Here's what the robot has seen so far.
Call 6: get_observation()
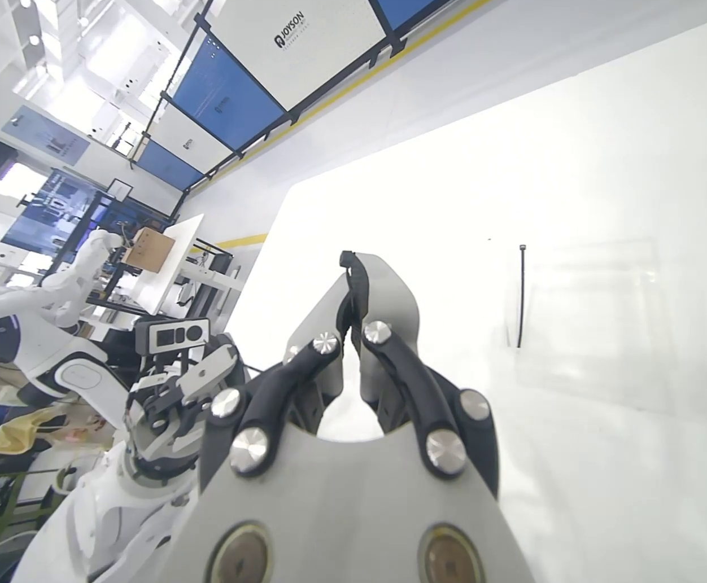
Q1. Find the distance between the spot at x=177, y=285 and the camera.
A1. 287 centimeters

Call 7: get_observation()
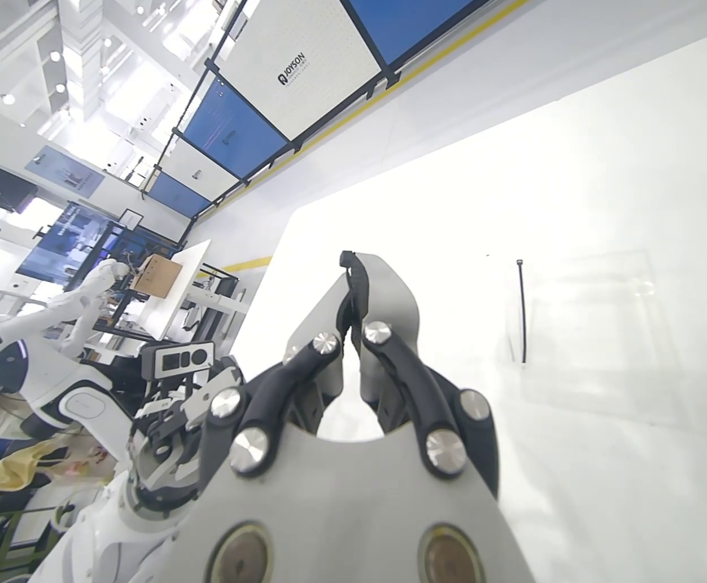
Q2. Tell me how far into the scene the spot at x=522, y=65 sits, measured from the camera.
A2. 122 centimeters

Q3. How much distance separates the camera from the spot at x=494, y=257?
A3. 29 centimeters

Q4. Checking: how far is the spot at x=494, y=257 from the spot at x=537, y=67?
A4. 155 centimeters

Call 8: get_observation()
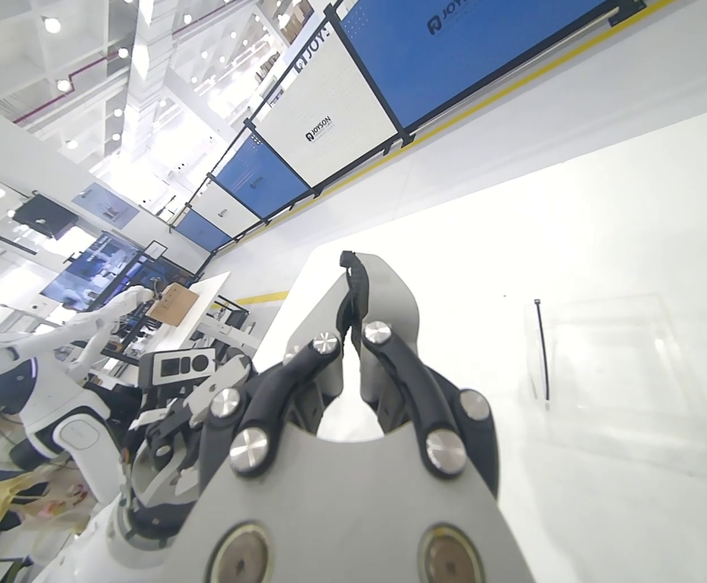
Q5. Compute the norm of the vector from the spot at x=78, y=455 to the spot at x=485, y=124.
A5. 310 centimeters

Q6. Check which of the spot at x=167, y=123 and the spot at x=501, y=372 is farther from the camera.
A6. the spot at x=167, y=123

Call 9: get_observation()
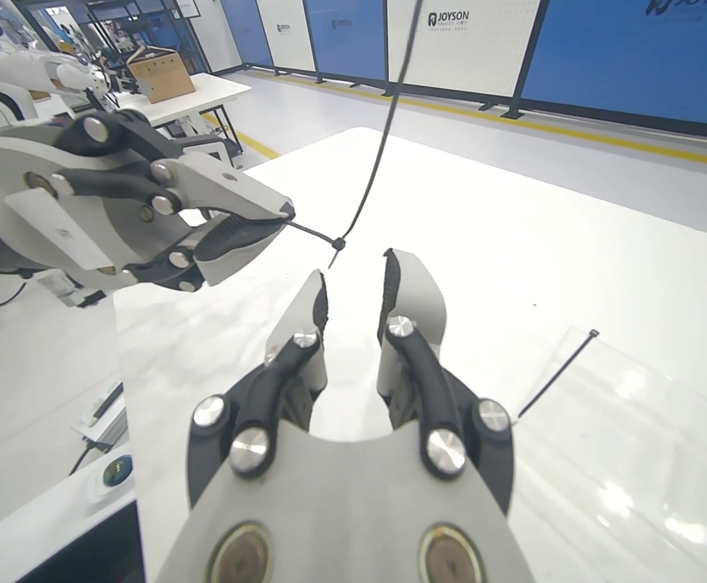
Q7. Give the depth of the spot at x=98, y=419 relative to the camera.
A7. 93 centimeters

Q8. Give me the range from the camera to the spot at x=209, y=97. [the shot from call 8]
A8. 417 centimeters

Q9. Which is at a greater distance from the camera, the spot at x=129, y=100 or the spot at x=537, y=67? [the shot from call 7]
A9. the spot at x=129, y=100

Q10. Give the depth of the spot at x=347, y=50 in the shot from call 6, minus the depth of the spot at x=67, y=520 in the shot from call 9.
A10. 151 centimeters

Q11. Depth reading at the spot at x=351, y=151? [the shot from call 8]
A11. 258 centimeters

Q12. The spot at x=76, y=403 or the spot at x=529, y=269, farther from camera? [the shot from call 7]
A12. the spot at x=76, y=403

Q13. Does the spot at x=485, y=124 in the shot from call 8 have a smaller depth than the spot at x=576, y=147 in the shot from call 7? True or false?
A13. false

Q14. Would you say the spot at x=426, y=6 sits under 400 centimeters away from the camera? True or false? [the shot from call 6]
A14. true

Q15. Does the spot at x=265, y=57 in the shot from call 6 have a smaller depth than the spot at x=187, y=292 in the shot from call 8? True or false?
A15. false

